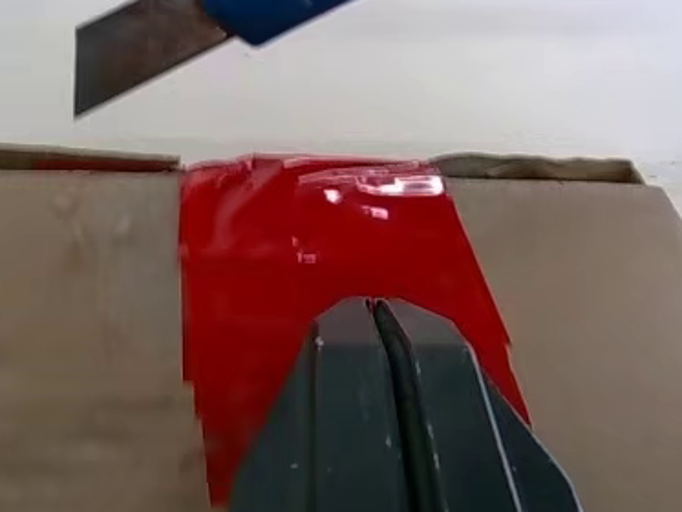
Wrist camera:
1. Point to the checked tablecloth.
Not found.
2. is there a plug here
No.
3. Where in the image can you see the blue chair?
Blue chair not visible.
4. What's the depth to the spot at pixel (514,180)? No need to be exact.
145 mm.
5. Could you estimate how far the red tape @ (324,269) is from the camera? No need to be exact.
108 mm.
